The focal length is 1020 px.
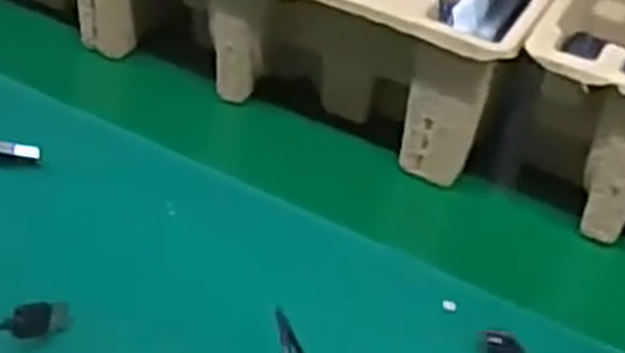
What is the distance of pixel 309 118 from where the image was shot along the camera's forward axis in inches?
25.60

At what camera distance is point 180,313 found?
1.671 feet

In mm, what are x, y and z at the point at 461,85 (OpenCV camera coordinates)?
(78, -48, 555)

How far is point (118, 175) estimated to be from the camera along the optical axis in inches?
21.59

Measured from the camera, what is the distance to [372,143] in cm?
64.1

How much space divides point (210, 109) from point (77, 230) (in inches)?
6.40

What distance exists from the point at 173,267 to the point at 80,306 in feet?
0.186

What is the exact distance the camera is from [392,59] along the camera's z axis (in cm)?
61.4

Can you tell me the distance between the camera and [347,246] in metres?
0.559

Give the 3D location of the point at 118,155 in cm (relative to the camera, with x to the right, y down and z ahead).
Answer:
(-10.9, -1.1, 56.2)

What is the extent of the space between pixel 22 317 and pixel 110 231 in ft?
0.262

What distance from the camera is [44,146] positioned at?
0.565m

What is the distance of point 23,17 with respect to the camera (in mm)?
710

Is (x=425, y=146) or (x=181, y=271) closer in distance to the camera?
(x=181, y=271)

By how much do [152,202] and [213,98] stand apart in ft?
0.438

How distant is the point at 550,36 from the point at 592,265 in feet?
0.445

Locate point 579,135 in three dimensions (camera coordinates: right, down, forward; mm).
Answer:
(140, -22, 563)

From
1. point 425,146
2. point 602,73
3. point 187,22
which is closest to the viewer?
point 602,73

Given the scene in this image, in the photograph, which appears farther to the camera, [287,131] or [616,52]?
[287,131]

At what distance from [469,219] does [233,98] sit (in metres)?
0.163

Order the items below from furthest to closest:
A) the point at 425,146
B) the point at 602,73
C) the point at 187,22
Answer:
the point at 187,22
the point at 425,146
the point at 602,73

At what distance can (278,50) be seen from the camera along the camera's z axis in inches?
25.04

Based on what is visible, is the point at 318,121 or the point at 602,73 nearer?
the point at 602,73
